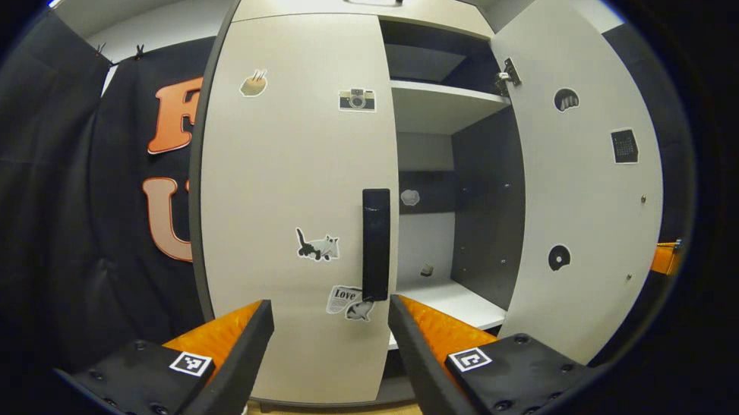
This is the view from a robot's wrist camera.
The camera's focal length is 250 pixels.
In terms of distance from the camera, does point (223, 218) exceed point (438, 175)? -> no
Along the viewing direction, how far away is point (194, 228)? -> I'd estimate 0.255 m.
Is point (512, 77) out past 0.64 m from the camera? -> no
